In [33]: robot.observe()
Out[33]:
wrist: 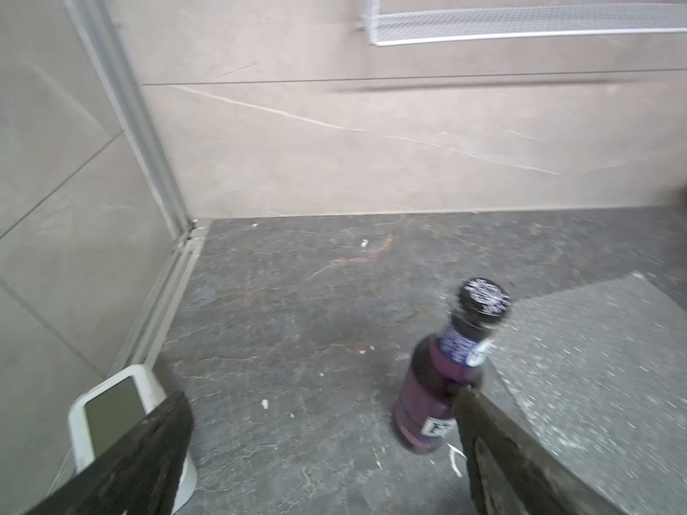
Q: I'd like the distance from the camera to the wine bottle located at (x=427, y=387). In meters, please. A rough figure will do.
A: 0.23 m
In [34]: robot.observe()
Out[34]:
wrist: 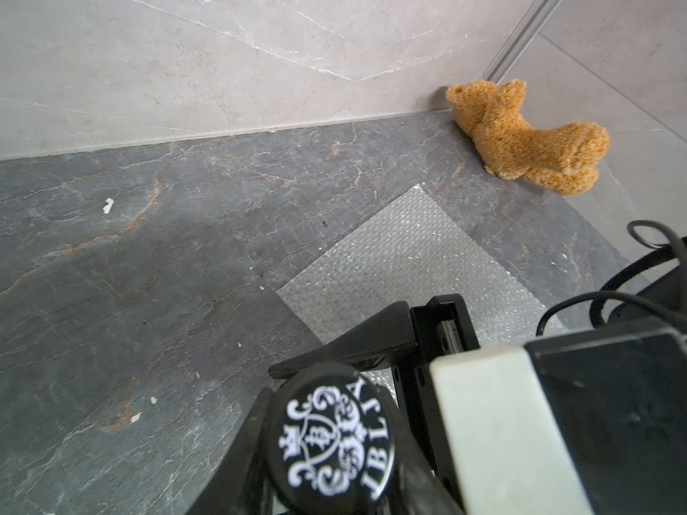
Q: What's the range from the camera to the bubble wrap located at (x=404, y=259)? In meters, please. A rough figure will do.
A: 0.39 m
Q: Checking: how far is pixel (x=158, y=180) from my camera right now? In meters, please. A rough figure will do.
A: 0.31 m
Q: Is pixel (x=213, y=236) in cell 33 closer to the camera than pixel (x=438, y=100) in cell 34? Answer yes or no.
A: yes
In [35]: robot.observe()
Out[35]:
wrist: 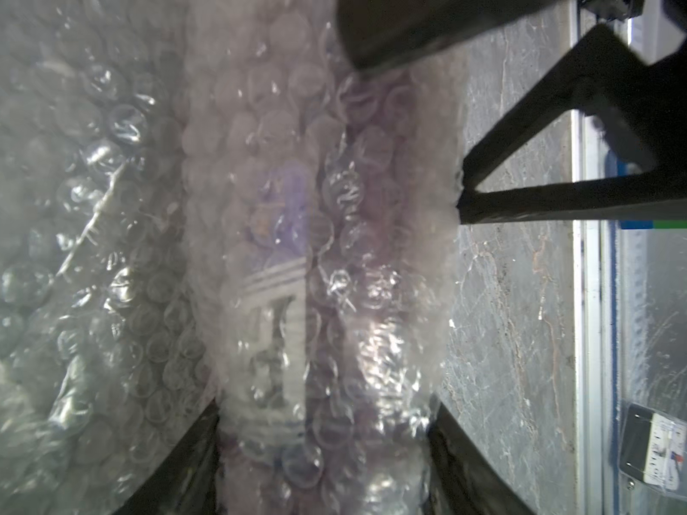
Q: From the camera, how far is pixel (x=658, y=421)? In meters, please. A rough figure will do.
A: 0.27 m
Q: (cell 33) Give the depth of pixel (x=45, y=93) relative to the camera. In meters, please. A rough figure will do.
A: 0.30 m
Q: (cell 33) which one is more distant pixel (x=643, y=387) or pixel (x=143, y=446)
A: pixel (x=643, y=387)
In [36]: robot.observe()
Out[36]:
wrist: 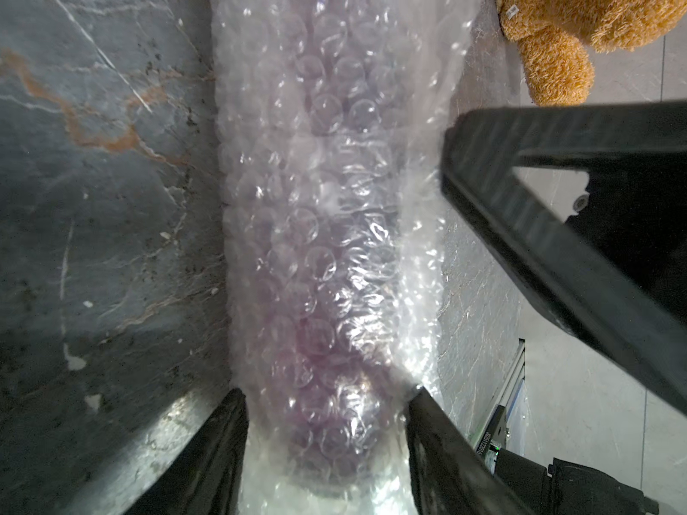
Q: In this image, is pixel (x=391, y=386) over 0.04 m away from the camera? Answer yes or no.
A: yes
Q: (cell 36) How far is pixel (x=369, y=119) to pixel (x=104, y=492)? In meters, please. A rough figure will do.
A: 0.12 m
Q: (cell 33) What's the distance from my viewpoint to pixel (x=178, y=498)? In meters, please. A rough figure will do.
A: 0.26 m
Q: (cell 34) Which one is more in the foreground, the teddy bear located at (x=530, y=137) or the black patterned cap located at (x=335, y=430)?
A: the black patterned cap
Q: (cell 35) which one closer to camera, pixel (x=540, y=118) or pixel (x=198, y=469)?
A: pixel (x=198, y=469)
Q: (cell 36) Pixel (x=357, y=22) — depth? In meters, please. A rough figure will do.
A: 0.07 m
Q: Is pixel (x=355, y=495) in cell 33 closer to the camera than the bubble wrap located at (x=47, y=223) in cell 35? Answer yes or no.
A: no
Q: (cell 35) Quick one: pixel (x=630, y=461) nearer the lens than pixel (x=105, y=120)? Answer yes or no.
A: no
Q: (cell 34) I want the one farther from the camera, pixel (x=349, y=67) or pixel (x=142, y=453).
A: pixel (x=349, y=67)
